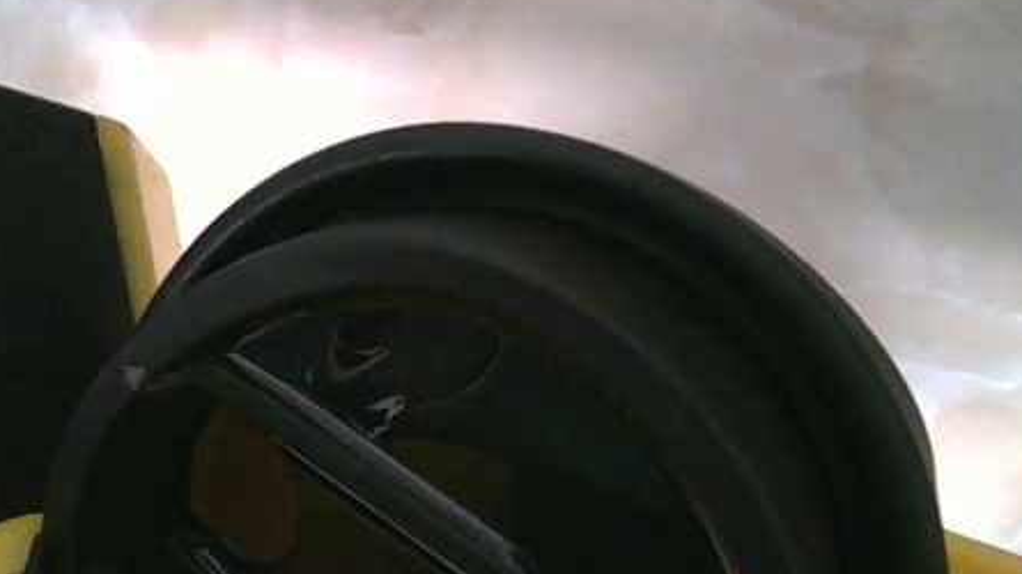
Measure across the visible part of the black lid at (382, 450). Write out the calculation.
Actual size ~ 7.7 cm
Endpoints: (63, 450), (928, 450)
Apparent size = 928 - 63 = 865 px
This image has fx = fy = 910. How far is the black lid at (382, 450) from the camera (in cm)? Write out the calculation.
Distance = focal length * actual size / apparent size = 910 * 7.7 / 865 = 8.1 cm
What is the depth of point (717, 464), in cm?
6.6
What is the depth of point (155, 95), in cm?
23.9
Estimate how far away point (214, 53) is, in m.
0.231
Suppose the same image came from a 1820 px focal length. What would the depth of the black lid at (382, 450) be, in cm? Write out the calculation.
Distance = focal length * actual size / apparent size = 1820 * 7.7 / 865 = 16.2 cm
